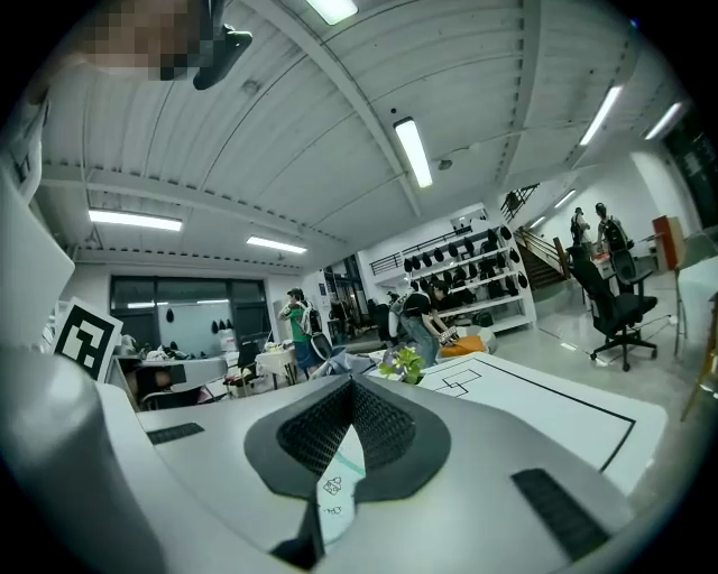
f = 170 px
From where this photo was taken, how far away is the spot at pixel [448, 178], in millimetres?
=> Roughly 2289 mm.
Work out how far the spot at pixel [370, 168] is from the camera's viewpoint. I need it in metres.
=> Roughly 1.89 m.
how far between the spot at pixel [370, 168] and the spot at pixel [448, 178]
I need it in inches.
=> Roughly 56 in.
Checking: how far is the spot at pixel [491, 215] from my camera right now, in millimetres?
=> Roughly 2521 mm.
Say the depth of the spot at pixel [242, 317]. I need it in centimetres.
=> Roughly 343 cm.
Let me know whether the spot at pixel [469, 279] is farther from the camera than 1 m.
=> Yep.
